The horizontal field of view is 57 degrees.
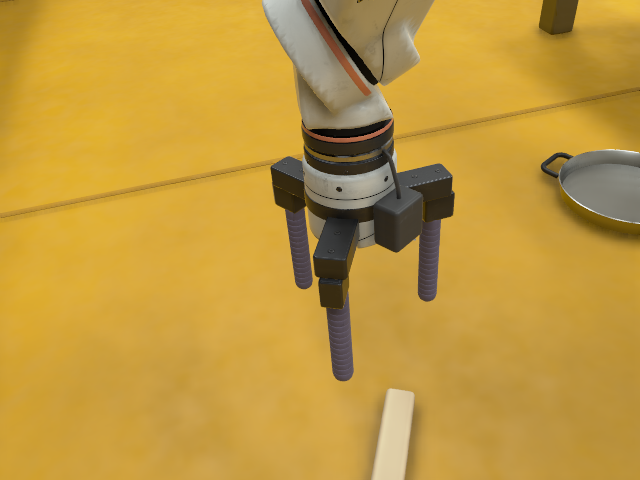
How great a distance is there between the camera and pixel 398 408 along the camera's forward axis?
70.4 cm

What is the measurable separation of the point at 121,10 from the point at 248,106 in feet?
3.116

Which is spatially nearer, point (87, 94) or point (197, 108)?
point (197, 108)

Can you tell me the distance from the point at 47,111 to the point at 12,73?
0.320 m

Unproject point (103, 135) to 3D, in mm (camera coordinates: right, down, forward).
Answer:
(-494, -238, 1337)

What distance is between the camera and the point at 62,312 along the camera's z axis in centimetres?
90.1

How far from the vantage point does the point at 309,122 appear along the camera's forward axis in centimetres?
37.2

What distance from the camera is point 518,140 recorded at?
1210 millimetres

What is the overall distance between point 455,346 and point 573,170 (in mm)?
501

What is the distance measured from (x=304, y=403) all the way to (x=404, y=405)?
12.8cm

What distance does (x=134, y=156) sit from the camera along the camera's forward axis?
1.255 metres

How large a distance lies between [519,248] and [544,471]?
0.390 m

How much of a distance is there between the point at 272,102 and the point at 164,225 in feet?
1.637

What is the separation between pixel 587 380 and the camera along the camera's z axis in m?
0.747

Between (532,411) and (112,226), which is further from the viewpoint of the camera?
(112,226)

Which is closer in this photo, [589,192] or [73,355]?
[73,355]

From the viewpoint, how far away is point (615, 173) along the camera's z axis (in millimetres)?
1089

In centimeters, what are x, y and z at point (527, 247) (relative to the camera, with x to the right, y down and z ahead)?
(33.7, 1.2, 95.2)

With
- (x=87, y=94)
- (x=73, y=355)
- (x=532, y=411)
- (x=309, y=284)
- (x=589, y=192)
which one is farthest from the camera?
(x=87, y=94)

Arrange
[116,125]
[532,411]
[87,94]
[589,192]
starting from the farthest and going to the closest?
[87,94], [116,125], [589,192], [532,411]

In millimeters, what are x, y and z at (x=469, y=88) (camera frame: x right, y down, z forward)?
(359, -364, 1409)

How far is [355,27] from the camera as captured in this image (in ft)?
0.982

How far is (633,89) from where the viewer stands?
4.421ft
